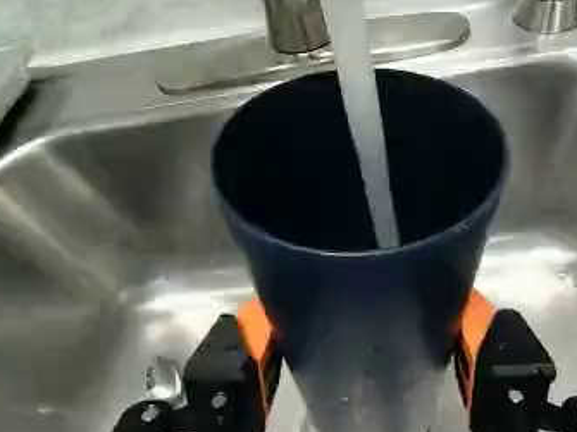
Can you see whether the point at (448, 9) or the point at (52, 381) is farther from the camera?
point at (52, 381)
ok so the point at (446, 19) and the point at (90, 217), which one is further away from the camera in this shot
point at (90, 217)
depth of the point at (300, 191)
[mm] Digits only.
152
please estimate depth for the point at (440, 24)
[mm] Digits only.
291
